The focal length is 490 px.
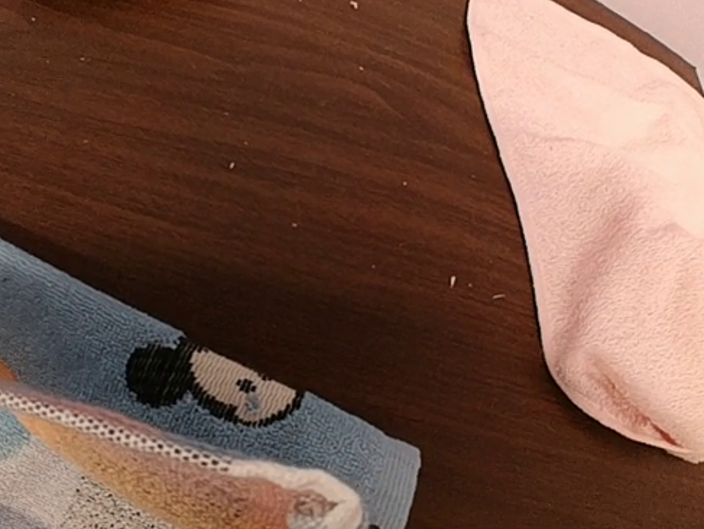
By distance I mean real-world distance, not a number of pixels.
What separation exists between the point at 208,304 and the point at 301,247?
0.143ft

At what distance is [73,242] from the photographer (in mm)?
170

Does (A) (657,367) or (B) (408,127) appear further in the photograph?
(B) (408,127)

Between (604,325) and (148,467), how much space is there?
18.7 cm

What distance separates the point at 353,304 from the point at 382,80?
0.402 ft

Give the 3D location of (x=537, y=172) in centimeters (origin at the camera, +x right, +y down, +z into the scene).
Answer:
(9.7, -4.9, 24.4)

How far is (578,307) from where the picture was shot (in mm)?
206

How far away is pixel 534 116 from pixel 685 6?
0.843ft

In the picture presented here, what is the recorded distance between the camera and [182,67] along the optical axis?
0.700 ft

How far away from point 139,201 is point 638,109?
11.13 inches

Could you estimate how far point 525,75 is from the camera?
26.1 cm

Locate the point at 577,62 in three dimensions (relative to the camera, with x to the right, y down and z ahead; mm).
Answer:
(155, -139, 294)

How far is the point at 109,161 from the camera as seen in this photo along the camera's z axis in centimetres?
18.6

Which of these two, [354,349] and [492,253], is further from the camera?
[492,253]

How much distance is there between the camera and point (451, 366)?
195 mm

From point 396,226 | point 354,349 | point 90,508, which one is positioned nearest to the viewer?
point 90,508

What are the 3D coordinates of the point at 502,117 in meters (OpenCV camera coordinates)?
(0.082, -0.080, 0.253)

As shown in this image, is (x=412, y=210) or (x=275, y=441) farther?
(x=412, y=210)

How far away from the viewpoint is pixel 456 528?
0.171 metres

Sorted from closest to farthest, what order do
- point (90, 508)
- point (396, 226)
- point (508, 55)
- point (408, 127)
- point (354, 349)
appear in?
point (90, 508), point (354, 349), point (396, 226), point (408, 127), point (508, 55)

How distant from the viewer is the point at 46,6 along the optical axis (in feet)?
0.678

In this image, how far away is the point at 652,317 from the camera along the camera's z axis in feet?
0.655

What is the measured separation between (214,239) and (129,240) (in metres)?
0.034
